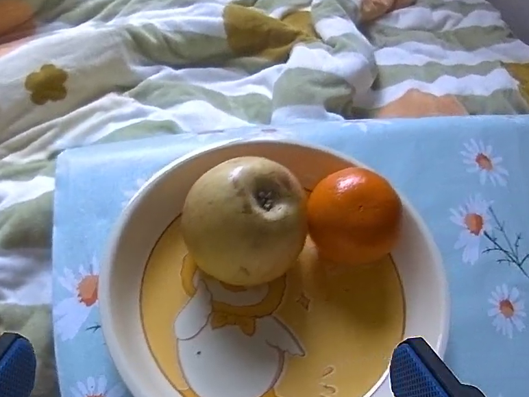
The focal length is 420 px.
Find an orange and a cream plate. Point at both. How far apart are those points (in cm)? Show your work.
Orange: at (353, 204), depth ≈ 22.5 cm
Cream plate: at (261, 378), depth ≈ 21.9 cm
Difference across the image ≈ 10.8 cm
Depth difference = 22.5 − 21.9 = 0.6 cm
Total distance = √(difference across the image² + depth difference²) = √(10.8² + 0.6²) = 10.8 cm
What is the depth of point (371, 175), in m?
0.236
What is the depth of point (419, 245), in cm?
24.0
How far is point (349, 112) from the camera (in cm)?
54.2
